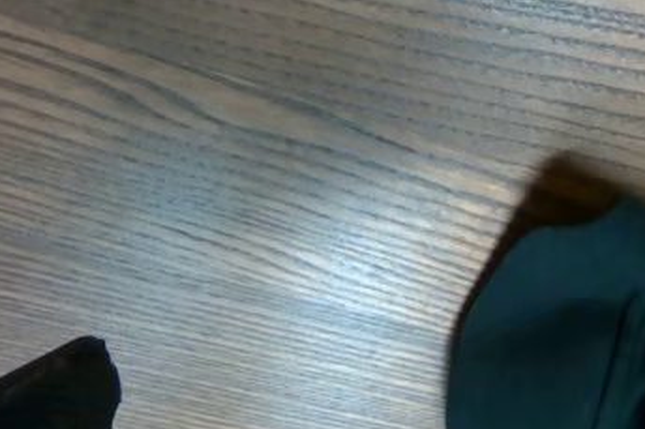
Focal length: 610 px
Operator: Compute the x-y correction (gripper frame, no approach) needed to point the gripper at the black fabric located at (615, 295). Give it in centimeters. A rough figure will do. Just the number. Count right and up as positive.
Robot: 8, -7
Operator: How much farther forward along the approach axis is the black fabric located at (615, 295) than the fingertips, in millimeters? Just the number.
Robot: 104
